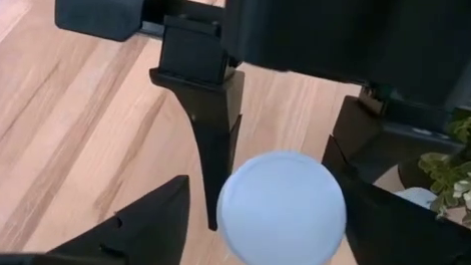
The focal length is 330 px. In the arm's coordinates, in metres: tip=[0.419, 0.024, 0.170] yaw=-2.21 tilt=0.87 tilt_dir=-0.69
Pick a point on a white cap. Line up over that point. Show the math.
White cap: pixel (282, 204)
Where the gripper would land: (263, 188)
Offset right in the image: about 0.004 m
Offset up in the image: about -0.008 m
Image right, in the arm's axes = (cos(yaw), sin(yaw)) = (cos(-2.21), sin(-2.21)) = (-0.597, -0.803)
Image up, in the arm's axes = (-sin(yaw), cos(yaw)) = (0.803, -0.597)
Move = offset right * image right + offset up * image up = 0.004 * (-0.597, -0.803) + (-0.008) * (0.803, -0.597) = (-0.009, 0.002) m
Goal = tip + move = (0.419, 0.024) + (-0.009, 0.002) = (0.410, 0.026) m
Length of the move = sqrt((-0.009)^2 + 0.002^2) = 0.009 m
Lined up to begin with (within 0.02 m)? 0.009 < 0.02, so yes
